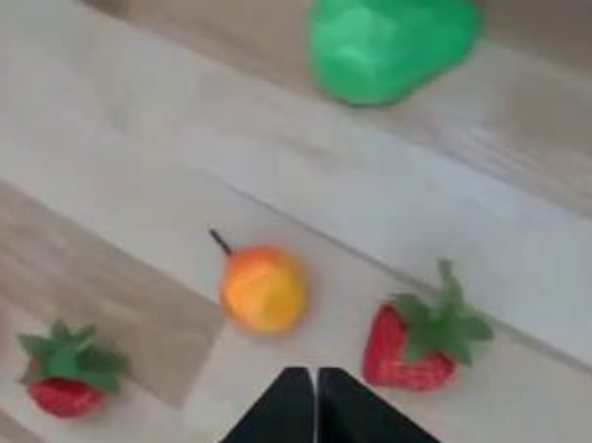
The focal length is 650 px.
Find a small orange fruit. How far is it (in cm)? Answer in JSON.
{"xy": [263, 291], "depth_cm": 22.4}
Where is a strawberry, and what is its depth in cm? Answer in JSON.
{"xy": [416, 338], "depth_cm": 20.0}
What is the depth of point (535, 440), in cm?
21.7
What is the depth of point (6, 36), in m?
0.299
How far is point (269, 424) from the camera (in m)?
0.081
